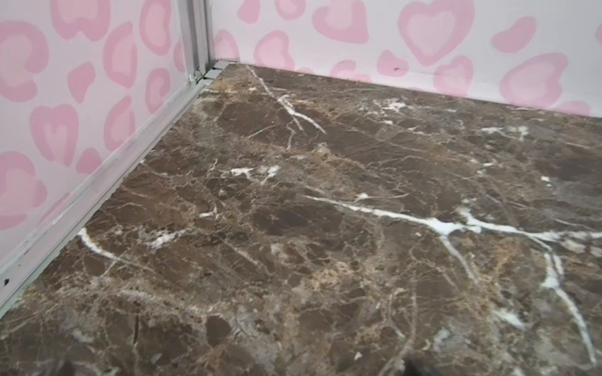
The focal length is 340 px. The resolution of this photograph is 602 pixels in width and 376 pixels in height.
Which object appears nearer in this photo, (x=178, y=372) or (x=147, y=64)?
(x=178, y=372)

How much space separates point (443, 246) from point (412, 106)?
0.592ft

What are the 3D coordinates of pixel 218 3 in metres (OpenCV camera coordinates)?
(-0.113, -0.232, 0.437)

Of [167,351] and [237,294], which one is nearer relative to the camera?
[167,351]

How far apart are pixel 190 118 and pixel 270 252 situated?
0.182 metres

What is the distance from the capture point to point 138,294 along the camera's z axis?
8.14 inches

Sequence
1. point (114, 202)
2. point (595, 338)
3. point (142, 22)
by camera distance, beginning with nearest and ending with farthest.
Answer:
point (595, 338) → point (114, 202) → point (142, 22)

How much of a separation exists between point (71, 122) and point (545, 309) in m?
0.392

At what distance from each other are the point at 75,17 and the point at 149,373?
11.35 inches

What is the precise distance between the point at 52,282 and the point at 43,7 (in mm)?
210

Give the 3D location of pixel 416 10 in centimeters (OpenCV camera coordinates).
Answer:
(12.3, -18.4, 40.4)

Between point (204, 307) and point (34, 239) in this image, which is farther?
point (34, 239)

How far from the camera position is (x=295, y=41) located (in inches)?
17.62

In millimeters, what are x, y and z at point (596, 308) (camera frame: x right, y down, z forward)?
(172, 67, 241)

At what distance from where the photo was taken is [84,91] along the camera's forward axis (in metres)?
0.299

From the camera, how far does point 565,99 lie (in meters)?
0.430

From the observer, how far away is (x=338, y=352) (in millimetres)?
200

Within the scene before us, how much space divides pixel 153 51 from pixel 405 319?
37.0 centimetres

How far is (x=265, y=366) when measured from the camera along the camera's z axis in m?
0.189

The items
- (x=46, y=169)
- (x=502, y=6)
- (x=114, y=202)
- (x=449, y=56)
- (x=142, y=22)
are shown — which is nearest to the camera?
(x=114, y=202)

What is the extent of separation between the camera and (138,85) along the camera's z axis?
0.369 m

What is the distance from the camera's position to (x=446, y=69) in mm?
436

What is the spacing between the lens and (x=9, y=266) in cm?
25.4
